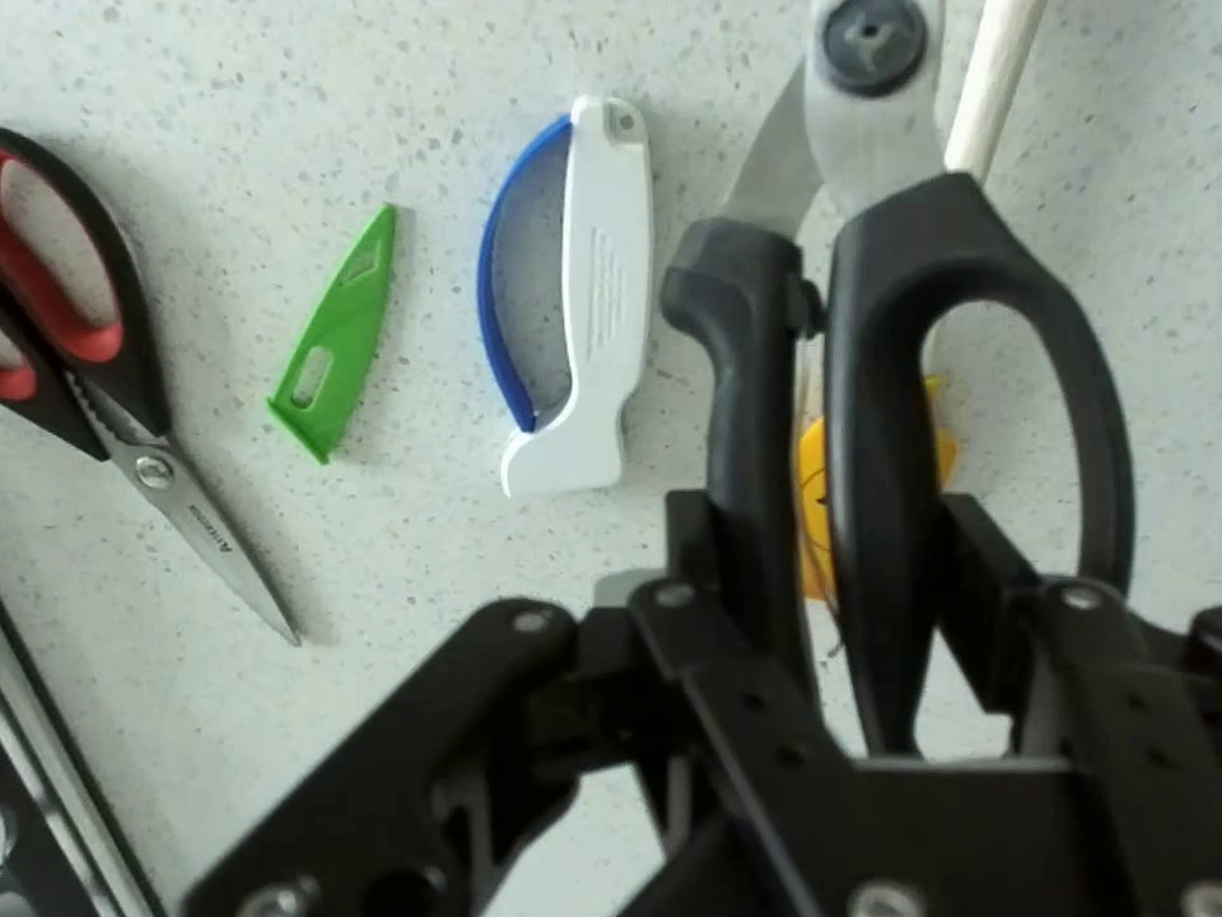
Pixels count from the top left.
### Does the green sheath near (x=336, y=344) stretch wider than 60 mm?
No

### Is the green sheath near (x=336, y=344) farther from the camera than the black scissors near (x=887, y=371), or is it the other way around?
The green sheath

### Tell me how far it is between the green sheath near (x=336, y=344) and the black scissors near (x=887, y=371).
9.5 in

